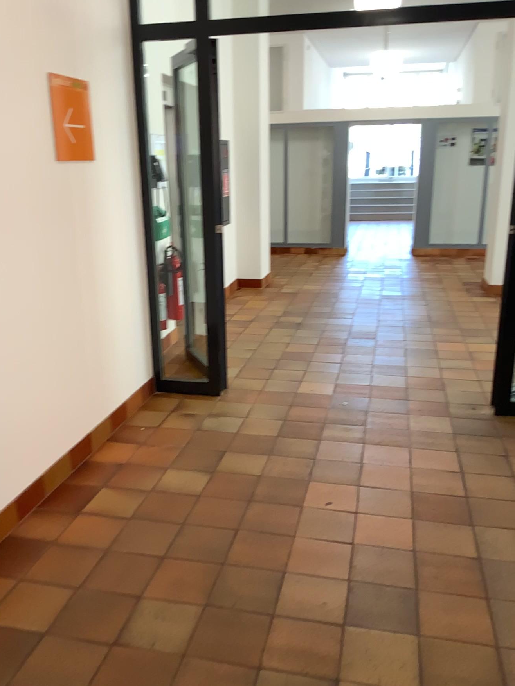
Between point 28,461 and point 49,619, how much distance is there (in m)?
0.92

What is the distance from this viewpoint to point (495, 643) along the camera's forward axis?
2.09 meters

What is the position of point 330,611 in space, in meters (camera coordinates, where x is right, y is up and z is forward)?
(0.27, -0.97, 2.25)

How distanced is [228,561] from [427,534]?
2.87ft

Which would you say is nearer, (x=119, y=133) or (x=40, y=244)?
(x=40, y=244)

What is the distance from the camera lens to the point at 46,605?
7.52 feet

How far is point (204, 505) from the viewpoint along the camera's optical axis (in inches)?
117

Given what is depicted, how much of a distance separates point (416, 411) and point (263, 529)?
5.48 feet

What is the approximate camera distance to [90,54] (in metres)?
3.37

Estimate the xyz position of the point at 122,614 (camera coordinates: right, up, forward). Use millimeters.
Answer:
(-488, -983, 2246)

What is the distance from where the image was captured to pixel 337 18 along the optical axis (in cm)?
355

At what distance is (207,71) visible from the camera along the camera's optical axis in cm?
386

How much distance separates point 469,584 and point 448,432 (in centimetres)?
146

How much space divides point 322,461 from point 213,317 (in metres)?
1.35

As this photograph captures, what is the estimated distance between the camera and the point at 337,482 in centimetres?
318

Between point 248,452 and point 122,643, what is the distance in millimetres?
1525

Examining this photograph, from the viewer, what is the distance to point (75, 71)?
10.6 ft

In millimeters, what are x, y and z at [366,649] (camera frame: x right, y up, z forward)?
(362, -1020, 2073)

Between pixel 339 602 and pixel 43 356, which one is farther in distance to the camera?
pixel 43 356

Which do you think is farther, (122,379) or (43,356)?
(122,379)

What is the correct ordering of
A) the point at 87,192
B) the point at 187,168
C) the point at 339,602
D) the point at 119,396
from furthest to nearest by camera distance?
the point at 187,168
the point at 119,396
the point at 87,192
the point at 339,602

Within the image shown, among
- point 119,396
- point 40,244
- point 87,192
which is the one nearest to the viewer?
point 40,244

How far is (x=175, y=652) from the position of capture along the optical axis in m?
2.07
